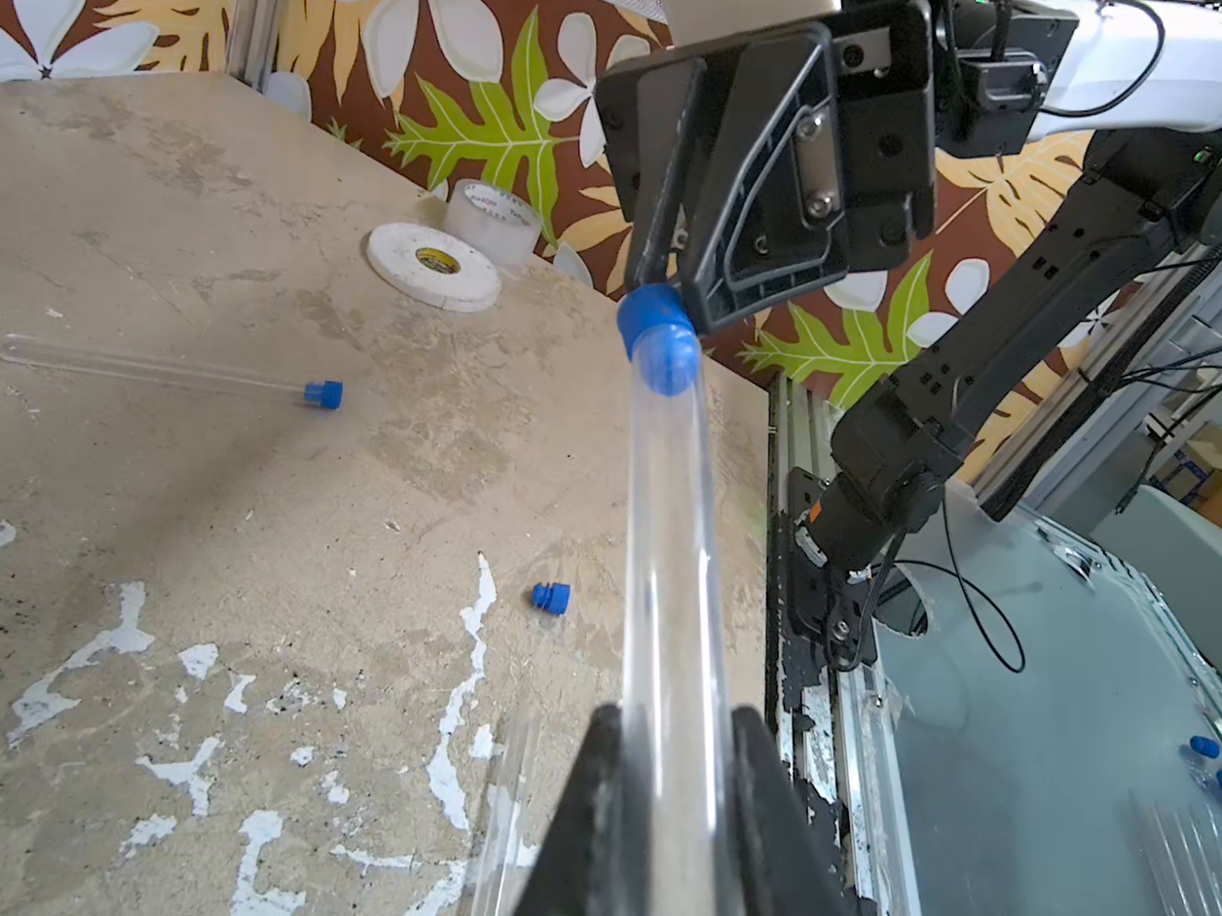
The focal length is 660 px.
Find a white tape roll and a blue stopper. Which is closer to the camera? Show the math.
White tape roll: pixel (421, 258), depth ≈ 61.1 cm
Blue stopper: pixel (654, 323), depth ≈ 13.8 cm
Comparison: 13.8 < 61.1
Closer: blue stopper
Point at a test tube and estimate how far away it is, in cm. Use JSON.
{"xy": [18, 348], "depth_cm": 34.3}
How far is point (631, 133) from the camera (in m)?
0.198
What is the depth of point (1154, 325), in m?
0.712
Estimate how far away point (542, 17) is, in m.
0.718
